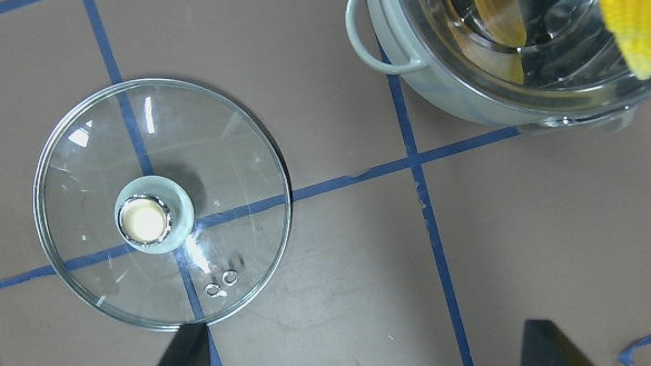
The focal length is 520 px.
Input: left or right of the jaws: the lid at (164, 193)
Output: The answer is left.
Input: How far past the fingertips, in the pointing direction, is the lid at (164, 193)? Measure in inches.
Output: 11.3in forward.
